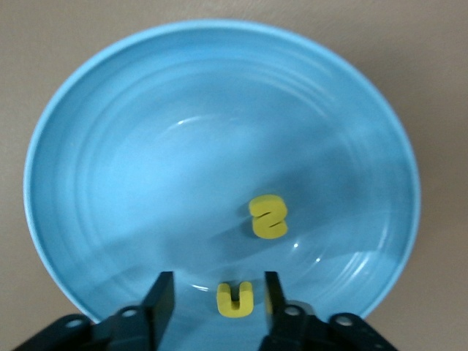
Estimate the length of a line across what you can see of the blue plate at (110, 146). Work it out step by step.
Actual size ~ 19.0 cm
Edges: (23, 185), (419, 185)
Size in the image = 419 - 23 = 396 px
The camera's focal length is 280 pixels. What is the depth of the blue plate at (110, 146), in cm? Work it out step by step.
Depth = focal length * actual size / size in the image = 280 * 19.0 / 396 = 13.4 cm
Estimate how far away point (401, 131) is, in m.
0.123
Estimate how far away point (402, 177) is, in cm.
13.4
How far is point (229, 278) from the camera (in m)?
0.177
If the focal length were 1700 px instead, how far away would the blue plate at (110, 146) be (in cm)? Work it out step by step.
Depth = focal length * actual size / size in the image = 1700 * 19.0 / 396 = 81.6 cm
